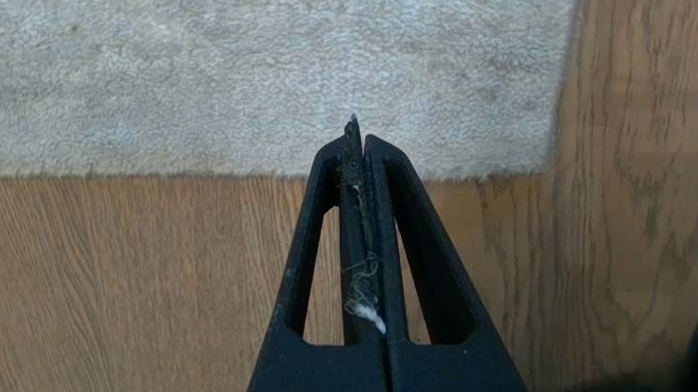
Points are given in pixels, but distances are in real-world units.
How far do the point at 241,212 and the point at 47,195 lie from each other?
0.519 feet

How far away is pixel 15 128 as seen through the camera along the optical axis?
44.6 centimetres

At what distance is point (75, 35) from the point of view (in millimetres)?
417

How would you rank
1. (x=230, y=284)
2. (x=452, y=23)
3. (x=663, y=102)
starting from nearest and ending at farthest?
(x=452, y=23)
(x=663, y=102)
(x=230, y=284)

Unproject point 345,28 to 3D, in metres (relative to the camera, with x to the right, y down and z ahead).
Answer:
(-0.003, -0.115, 0.419)

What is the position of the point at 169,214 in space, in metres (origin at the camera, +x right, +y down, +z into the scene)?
(-0.147, 0.016, 0.489)

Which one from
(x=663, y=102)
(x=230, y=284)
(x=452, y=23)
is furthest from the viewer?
(x=230, y=284)

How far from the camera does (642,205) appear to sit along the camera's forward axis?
0.498 metres

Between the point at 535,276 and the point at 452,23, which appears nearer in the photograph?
the point at 452,23

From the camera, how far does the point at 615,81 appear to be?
45.6cm

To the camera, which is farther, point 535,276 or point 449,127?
point 535,276

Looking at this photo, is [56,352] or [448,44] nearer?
[448,44]

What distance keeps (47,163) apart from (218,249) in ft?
0.493

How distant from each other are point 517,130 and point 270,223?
203mm

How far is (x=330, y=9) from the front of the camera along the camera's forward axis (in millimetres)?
415

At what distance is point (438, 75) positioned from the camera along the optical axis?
428 mm

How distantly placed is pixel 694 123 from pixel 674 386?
0.835 feet

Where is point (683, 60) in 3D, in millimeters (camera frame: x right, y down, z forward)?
(238, -97, 449)

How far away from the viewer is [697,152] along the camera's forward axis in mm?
479

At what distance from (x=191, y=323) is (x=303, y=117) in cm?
22.1

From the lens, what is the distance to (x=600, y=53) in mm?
446

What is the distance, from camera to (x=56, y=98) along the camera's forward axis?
436 millimetres

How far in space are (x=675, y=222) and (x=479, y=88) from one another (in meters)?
0.209
